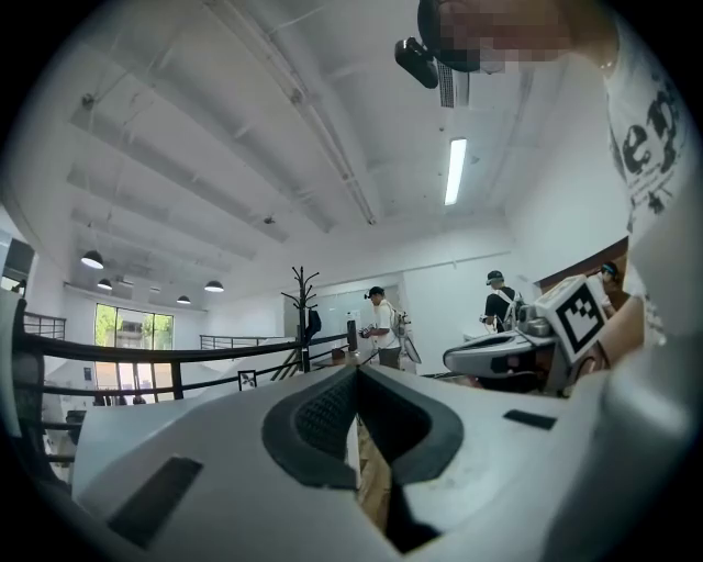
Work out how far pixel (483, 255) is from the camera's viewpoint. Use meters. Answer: 2.77
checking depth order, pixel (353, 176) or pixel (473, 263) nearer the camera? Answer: pixel (353, 176)
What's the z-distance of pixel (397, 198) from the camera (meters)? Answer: 3.01
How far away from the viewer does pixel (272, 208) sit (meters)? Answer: 3.19
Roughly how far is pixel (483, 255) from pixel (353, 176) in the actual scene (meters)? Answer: 2.84
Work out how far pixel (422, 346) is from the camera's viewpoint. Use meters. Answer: 2.93
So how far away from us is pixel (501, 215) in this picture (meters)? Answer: 2.74
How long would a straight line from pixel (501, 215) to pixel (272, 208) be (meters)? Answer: 4.94
